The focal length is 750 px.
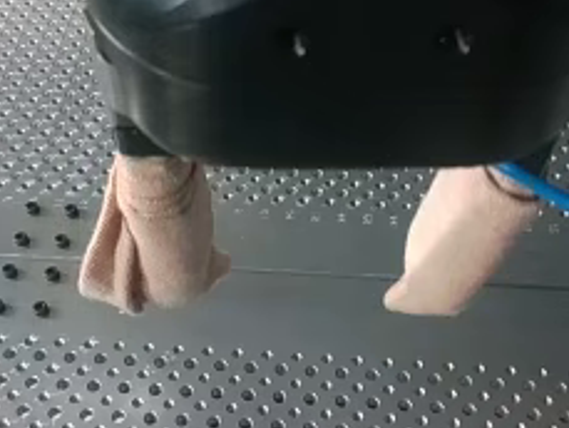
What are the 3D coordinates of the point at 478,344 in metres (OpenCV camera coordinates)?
(0.130, 0.088, 0.507)

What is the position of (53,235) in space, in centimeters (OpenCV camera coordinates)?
(-17.2, 1.6, 56.0)

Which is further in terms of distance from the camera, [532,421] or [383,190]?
[383,190]

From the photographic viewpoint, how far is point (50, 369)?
487 mm

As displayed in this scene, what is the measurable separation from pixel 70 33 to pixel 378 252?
375 millimetres

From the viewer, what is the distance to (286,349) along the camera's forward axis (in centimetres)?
50.1

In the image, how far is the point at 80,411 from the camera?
1.540ft

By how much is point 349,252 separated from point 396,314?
0.205ft

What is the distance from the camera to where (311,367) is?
0.493 m

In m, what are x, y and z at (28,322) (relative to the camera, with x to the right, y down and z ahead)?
(-0.174, 0.074, 0.510)

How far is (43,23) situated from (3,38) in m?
0.041

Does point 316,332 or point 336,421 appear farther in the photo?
point 316,332

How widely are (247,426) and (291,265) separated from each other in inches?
5.06

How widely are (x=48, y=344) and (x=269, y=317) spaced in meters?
0.149

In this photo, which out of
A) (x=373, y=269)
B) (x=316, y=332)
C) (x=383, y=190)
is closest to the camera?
(x=316, y=332)

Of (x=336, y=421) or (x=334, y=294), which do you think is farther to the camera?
(x=334, y=294)

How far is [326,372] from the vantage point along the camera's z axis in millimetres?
491

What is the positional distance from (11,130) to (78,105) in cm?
6.0

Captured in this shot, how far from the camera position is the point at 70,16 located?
2.422ft

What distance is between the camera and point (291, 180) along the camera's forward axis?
0.603 m

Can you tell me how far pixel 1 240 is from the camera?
55.6cm

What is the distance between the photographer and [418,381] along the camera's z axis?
1.601ft

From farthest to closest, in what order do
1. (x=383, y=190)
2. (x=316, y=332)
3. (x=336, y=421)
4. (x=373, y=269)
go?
(x=383, y=190) → (x=373, y=269) → (x=316, y=332) → (x=336, y=421)
